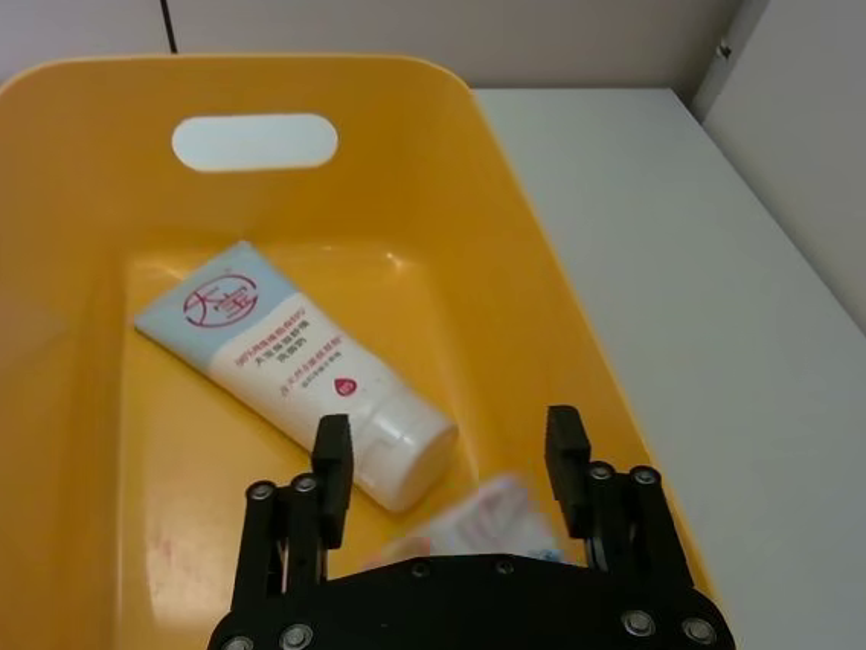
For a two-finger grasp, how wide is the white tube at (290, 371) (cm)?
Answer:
5.4
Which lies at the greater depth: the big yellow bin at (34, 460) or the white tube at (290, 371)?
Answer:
white tube
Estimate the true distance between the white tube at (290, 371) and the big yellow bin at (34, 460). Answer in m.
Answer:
0.102
